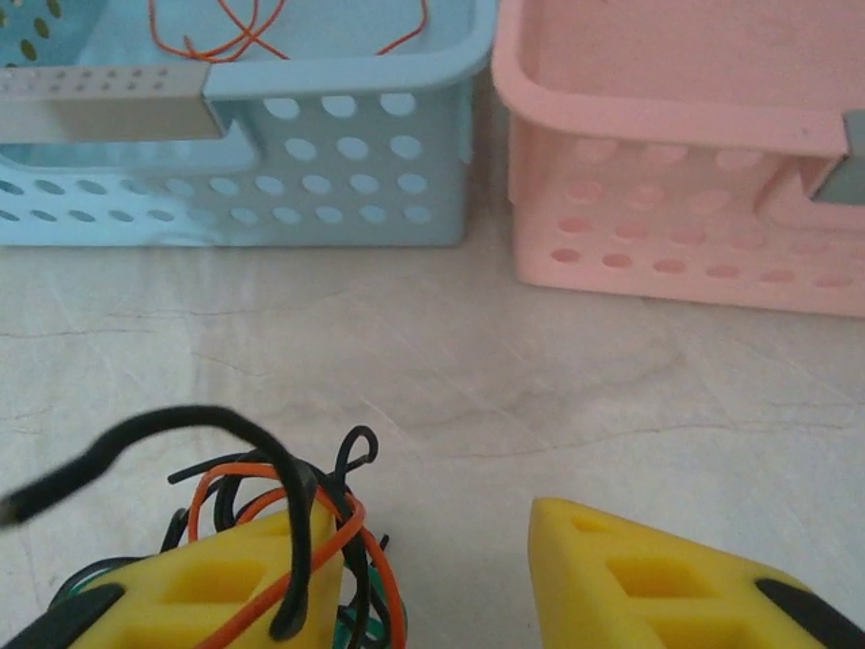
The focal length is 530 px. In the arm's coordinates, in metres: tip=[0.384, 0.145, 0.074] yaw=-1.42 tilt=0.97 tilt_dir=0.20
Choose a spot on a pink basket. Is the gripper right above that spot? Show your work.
Pink basket: at (676, 203)
Going straight down, the gripper lands at: (451, 560)
Gap right in the image ~ 0.058 m
Gap up in the image ~ 0.070 m
Image right, in the arm's axes = (cos(yaw), sin(yaw)) = (cos(-1.42), sin(-1.42)) = (0.150, -0.989)
Image up, in the arm's axes = (-sin(yaw), cos(yaw)) = (0.989, 0.150)
Move = gap right * image right + gap up * image up = 0.058 * (0.150, -0.989) + 0.070 * (0.989, 0.150) = (0.078, -0.047) m
New position = tip + move = (0.384, 0.145) + (0.078, -0.047) = (0.462, 0.098) m
Distance to move = sqrt(0.078**2 + (-0.047)**2) = 0.091 m
Lined up (within 0.02 m)? 0.091 >= 0.02, so no
